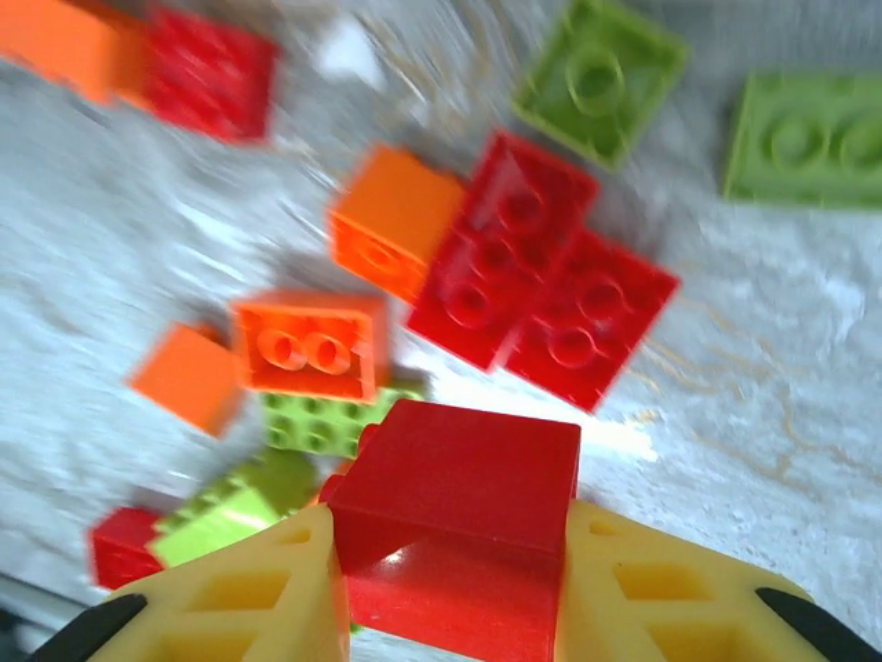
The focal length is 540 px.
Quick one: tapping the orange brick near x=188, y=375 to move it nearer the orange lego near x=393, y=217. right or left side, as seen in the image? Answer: Left
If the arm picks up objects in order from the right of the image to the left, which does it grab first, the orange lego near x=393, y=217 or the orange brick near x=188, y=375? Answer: The orange lego
